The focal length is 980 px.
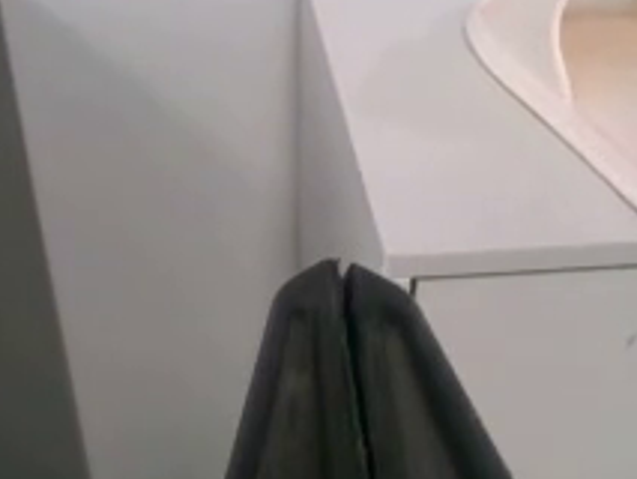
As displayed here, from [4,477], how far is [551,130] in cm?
30.2

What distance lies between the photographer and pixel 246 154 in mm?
592

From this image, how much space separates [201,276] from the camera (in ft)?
2.090

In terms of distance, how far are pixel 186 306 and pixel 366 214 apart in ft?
1.015

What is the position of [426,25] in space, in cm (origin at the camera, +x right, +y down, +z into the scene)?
(4.9, -9.7, 46.9)

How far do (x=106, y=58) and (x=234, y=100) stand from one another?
7.6cm

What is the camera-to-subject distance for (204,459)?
2.399 ft

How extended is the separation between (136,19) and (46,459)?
0.259 m

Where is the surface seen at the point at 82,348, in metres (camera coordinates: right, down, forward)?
(-0.162, 0.075, 0.660)

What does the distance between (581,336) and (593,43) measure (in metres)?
0.139

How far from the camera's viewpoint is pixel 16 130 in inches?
21.45

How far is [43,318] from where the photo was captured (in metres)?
0.588

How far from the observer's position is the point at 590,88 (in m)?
0.402

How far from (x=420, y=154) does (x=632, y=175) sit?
77 mm

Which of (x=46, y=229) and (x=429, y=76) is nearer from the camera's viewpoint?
(x=429, y=76)

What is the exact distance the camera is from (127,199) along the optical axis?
1.967ft

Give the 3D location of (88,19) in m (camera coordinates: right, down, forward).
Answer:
(-0.124, -0.117, 0.536)

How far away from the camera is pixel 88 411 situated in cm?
69.4

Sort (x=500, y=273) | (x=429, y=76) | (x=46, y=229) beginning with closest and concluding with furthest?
(x=500, y=273), (x=429, y=76), (x=46, y=229)

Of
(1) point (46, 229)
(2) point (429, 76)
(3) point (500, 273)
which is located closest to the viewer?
(3) point (500, 273)

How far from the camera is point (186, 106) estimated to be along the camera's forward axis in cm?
57.0

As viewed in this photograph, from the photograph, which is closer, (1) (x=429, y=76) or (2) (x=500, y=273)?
(2) (x=500, y=273)

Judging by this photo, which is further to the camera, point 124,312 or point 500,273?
point 124,312
